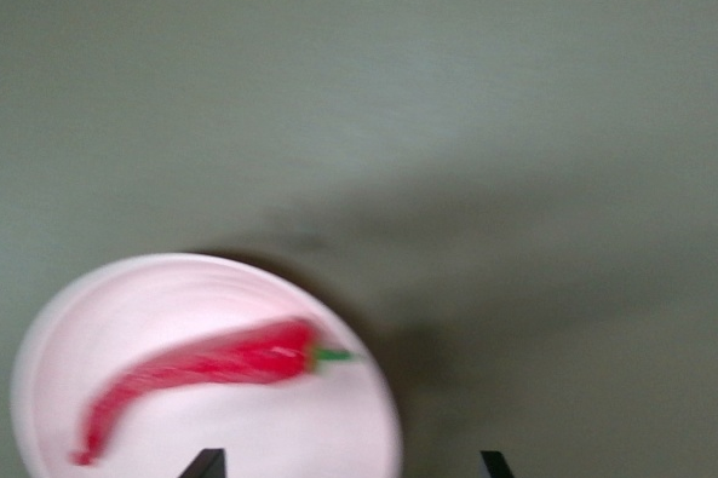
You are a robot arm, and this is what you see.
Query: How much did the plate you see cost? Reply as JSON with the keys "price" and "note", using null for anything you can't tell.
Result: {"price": null, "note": "I can't tell the plate's price from the photo."}
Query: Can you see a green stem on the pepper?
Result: Yes, at its right end
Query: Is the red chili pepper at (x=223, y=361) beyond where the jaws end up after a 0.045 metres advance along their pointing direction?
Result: yes
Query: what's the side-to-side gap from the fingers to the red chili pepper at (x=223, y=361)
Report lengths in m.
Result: It comes to 0.069 metres to the left.
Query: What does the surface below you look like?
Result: Plain, smooth and grey
